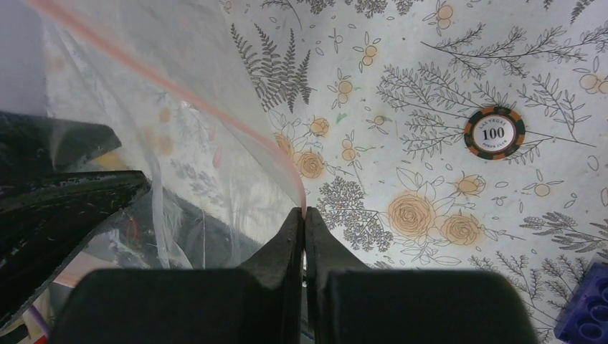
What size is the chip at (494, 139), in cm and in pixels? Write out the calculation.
Physical size ≈ 3.9 cm
Edge pixels: (494, 107), (494, 159)
Size in the image = 159 − 107 = 52 px
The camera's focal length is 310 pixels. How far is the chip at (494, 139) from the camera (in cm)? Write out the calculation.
Distance from the camera = focal length × physical size / size in the image = 310 × 3.9 / 52 = 23.2 cm
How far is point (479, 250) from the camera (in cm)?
25.3
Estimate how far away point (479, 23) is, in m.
0.222
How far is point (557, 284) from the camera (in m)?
0.232
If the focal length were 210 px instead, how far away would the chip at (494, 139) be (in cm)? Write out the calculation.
Distance from the camera = focal length × physical size / size in the image = 210 × 3.9 / 52 = 15.8 cm
